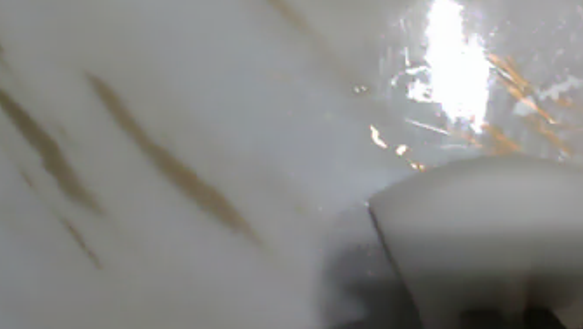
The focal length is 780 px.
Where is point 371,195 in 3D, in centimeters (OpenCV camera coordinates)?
(2.4, 1.0, 23.8)

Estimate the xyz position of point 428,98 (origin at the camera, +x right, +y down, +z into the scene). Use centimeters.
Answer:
(4.2, -2.0, 23.5)

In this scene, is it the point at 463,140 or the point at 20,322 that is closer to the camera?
the point at 463,140

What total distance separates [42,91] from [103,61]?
21 millimetres

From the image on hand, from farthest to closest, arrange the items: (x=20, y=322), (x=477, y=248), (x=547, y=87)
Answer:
(x=20, y=322), (x=547, y=87), (x=477, y=248)

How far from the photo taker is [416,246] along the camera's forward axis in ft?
0.66

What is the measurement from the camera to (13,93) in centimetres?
25.4

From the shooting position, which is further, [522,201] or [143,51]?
[143,51]

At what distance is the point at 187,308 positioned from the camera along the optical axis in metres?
0.25

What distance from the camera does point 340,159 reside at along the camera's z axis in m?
0.24

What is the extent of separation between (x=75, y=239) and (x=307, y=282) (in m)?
0.07

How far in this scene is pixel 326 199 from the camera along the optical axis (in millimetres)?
240

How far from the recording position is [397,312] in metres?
0.24

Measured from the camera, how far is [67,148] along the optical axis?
252mm

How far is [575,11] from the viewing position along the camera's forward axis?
228mm

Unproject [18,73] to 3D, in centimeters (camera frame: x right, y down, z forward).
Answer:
(-8.4, -2.8, 25.4)

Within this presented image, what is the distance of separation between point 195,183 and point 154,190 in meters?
0.01

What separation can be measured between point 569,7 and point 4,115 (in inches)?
6.94

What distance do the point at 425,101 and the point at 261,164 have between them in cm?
5.4

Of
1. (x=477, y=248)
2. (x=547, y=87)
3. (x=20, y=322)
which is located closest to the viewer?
(x=477, y=248)

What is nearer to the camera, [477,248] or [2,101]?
[477,248]

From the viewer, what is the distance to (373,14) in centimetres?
23.7

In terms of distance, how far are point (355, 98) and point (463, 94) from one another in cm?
3.3
